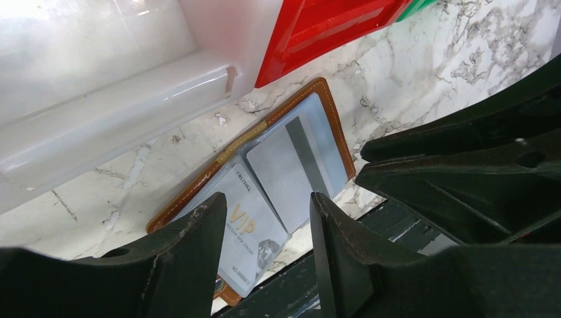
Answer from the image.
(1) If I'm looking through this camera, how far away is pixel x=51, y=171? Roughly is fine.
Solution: Estimated at 11 cm.
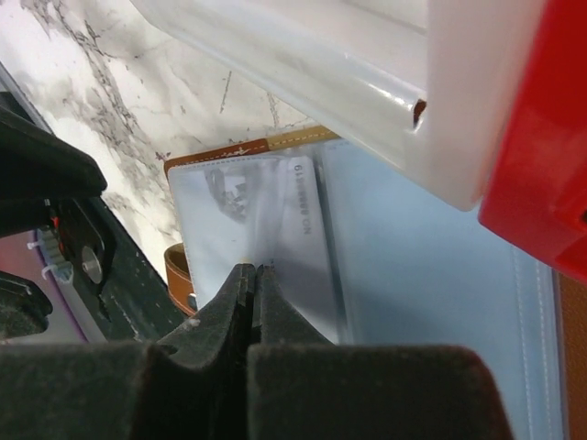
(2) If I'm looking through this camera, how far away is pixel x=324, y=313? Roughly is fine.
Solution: Estimated at 15 cm.
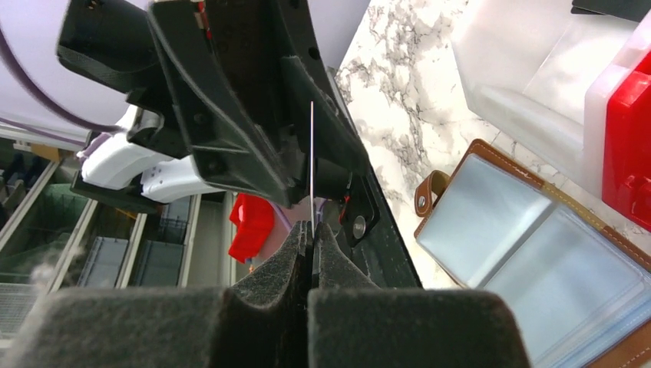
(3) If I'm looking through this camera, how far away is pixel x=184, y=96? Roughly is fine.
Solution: Estimated at 18 cm.
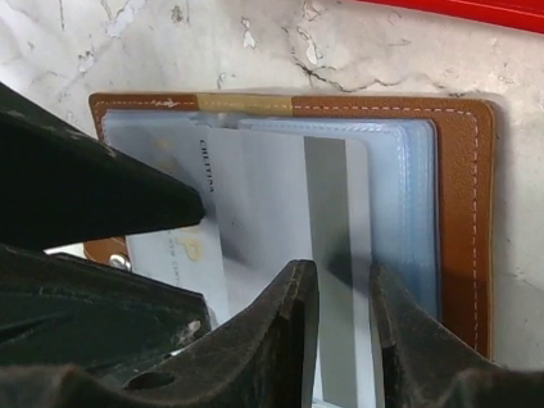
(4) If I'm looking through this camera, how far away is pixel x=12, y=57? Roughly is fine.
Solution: Estimated at 26 cm.
